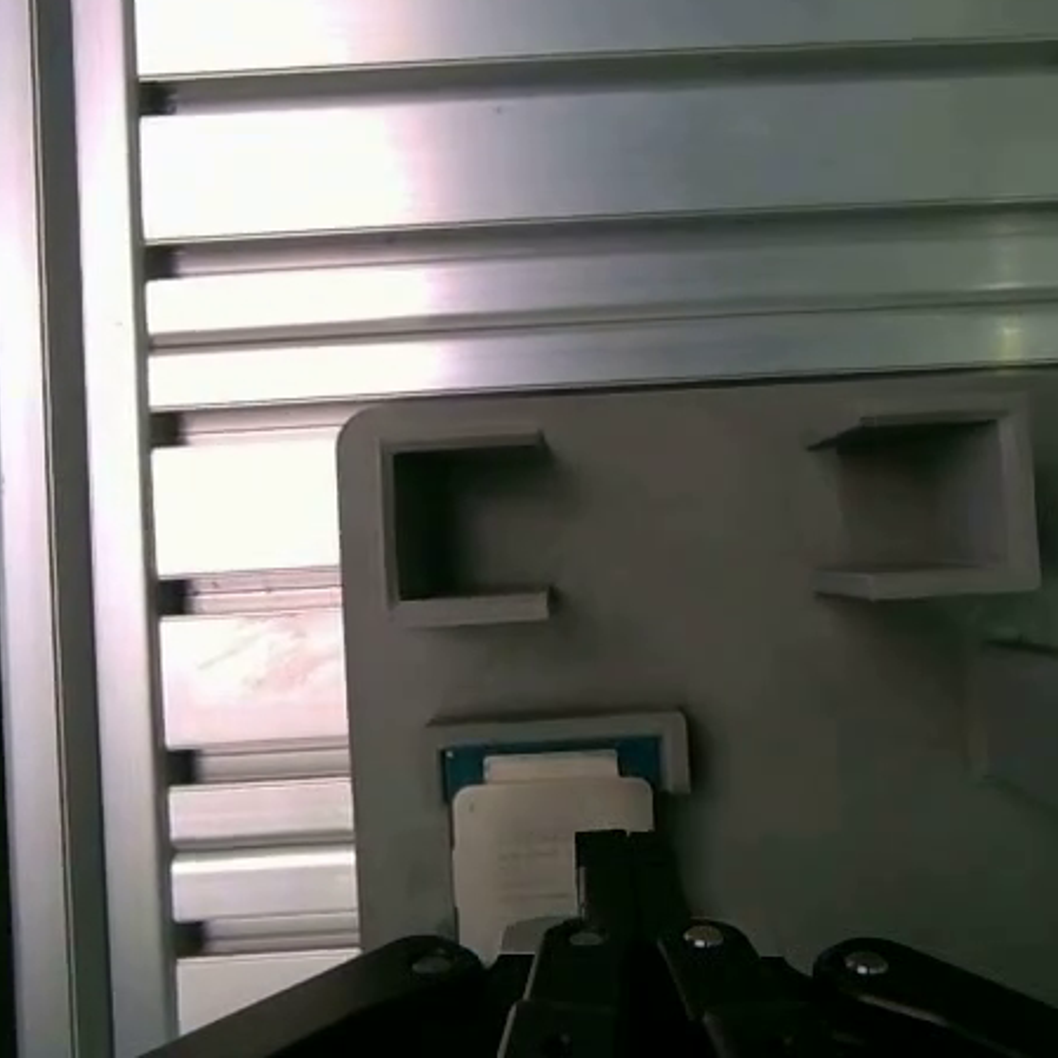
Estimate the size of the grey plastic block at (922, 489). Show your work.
True size: about 3.7 cm
Opposite edges: (917, 402), (929, 598)
Size in the image = sqrt((929 - 917)^2 + (598 - 402)^2) = 196 px
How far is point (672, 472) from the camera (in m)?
0.216
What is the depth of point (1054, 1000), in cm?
21.2
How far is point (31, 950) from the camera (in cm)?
21.5
